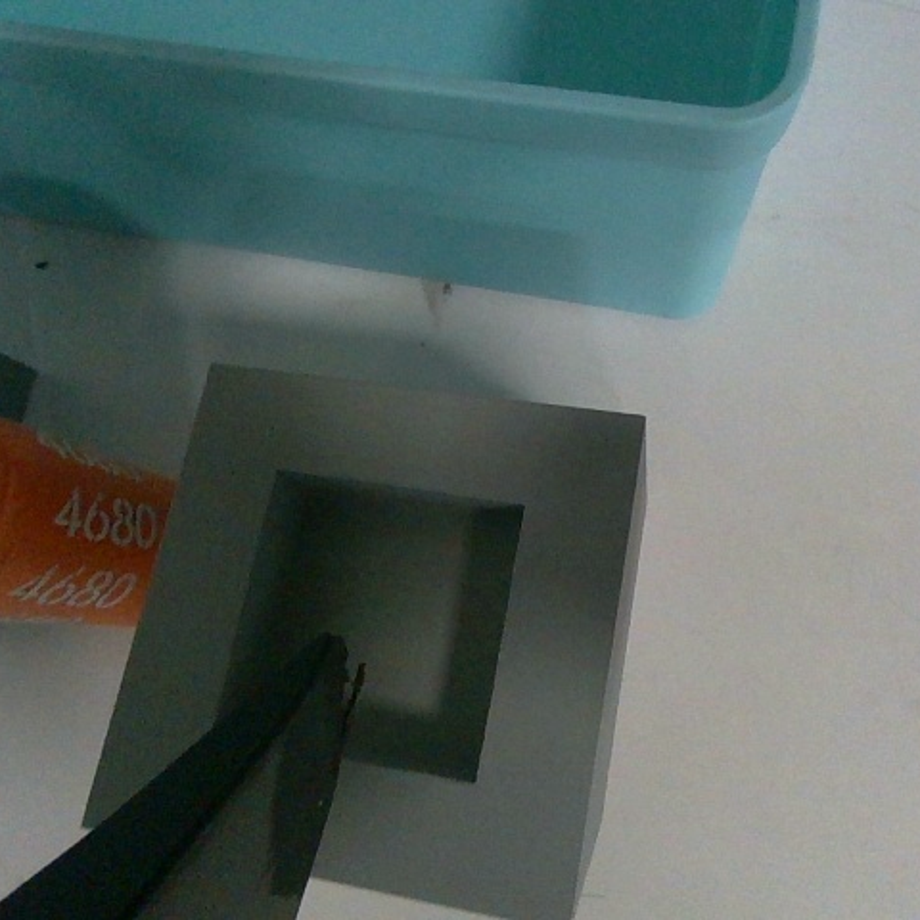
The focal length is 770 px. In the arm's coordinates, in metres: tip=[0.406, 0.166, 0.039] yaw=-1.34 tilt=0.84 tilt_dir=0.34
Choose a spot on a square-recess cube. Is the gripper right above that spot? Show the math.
Square-recess cube: pixel (552, 614)
Going straight down, the gripper lands at: (629, 661)
Offset right in the picture ≈ -0.014 m
Offset up in the picture ≈ 0.009 m
Picture right, in the arm's axes = (cos(yaw), sin(yaw)) = (cos(-1.34), sin(-1.34)) = (0.229, -0.973)
Picture up, in the arm's axes = (-sin(yaw), cos(yaw)) = (0.973, 0.229)
Move = offset right × picture right + offset up × picture up = -0.014 × (0.229, -0.973) + 0.009 × (0.973, 0.229) = (0.006, 0.016) m
Goal = tip + move = (0.406, 0.166) + (0.006, 0.016) = (0.412, 0.182) m
Distance to move = √(0.006² + 0.016²) = 0.017 m
Lined up (within 0.02 m)? 0.017 < 0.02, so yes
